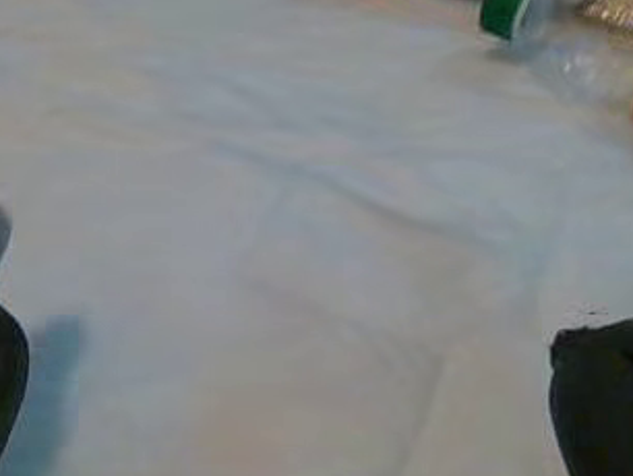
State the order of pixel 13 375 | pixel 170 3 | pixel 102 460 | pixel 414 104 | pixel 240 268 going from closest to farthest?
pixel 13 375
pixel 102 460
pixel 240 268
pixel 414 104
pixel 170 3

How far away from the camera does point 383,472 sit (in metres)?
0.29

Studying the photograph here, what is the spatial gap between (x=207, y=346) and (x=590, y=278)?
154 millimetres

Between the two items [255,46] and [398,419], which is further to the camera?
[255,46]

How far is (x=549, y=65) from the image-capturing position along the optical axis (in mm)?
448

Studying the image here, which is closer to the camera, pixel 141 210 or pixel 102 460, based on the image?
pixel 102 460

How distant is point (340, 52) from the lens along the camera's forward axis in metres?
0.47

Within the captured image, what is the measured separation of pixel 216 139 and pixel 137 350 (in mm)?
135

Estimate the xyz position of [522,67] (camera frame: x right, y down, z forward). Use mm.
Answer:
(103, -85, 449)

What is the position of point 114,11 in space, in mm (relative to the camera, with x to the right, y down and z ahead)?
(-128, -142, 530)

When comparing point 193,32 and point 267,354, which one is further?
point 193,32

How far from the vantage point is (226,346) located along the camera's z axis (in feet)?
1.10

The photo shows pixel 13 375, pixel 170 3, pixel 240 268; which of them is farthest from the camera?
pixel 170 3

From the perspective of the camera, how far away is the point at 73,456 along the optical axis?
30.3 cm

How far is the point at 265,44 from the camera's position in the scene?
488 millimetres

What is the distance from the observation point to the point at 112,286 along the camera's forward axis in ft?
1.19

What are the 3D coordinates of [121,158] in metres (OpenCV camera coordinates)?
(-0.100, -0.040, 0.425)

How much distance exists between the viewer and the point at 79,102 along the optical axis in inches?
18.22

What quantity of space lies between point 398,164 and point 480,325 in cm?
10.1

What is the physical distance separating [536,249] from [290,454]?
137mm

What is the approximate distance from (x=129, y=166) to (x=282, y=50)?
0.12 m

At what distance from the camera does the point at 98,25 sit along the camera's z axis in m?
0.52

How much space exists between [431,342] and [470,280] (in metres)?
0.04
